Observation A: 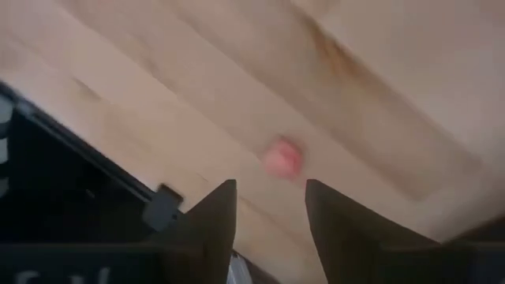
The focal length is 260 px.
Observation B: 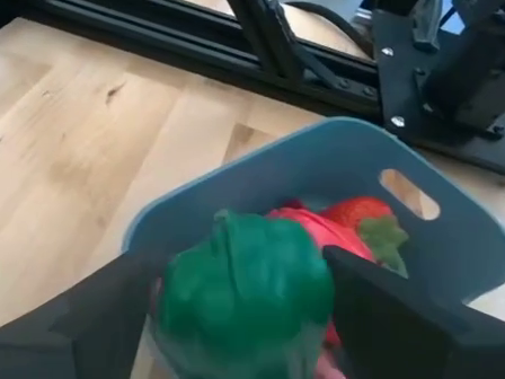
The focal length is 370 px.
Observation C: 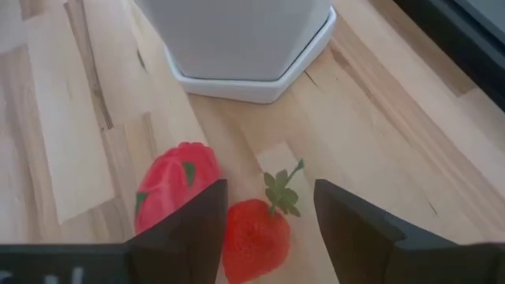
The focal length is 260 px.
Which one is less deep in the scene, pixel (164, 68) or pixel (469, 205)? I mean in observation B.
pixel (469, 205)

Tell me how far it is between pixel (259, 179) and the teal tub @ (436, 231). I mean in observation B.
94 millimeters

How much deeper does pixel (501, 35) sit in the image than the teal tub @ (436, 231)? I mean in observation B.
62 millimeters

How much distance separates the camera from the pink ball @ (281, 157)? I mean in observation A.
195 millimeters

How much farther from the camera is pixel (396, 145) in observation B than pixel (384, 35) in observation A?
57 millimeters

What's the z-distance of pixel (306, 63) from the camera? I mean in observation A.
161 millimeters

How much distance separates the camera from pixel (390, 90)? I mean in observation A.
154 millimeters

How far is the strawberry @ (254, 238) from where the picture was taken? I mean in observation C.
123 millimeters

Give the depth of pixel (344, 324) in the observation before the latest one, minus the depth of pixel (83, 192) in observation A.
-173 millimeters

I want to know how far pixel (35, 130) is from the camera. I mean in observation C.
198 millimeters

